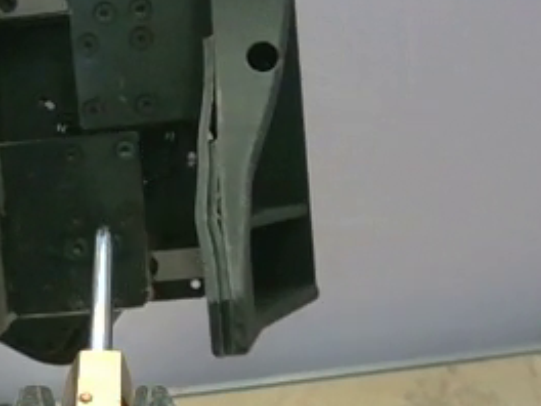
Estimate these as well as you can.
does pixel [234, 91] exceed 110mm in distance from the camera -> yep
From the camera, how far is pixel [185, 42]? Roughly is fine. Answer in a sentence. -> Pixel [185, 42] has a depth from the camera of 244mm.
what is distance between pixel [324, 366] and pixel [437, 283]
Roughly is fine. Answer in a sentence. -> Pixel [324, 366] and pixel [437, 283] sit about 131mm from each other.
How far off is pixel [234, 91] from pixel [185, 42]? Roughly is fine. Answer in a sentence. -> The actual distance between pixel [185, 42] and pixel [234, 91] is close to 38mm.
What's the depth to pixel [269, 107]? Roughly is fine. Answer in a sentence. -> Pixel [269, 107] is at a depth of 214mm.
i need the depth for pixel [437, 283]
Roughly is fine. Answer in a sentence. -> Measured from the camera, pixel [437, 283] is 848mm away.
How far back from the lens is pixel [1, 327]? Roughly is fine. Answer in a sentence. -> Pixel [1, 327] lies at roughly 212mm from the camera.
